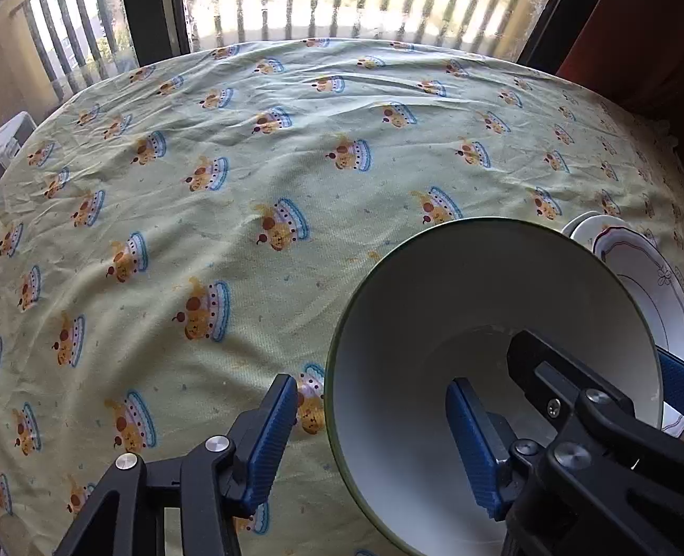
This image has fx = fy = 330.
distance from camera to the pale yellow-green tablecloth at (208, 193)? 225 mm.
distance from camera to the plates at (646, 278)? 195 mm.
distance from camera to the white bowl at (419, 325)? 122 mm.
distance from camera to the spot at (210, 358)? 176 mm.
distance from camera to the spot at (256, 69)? 304 mm.
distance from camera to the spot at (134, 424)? 154 mm.
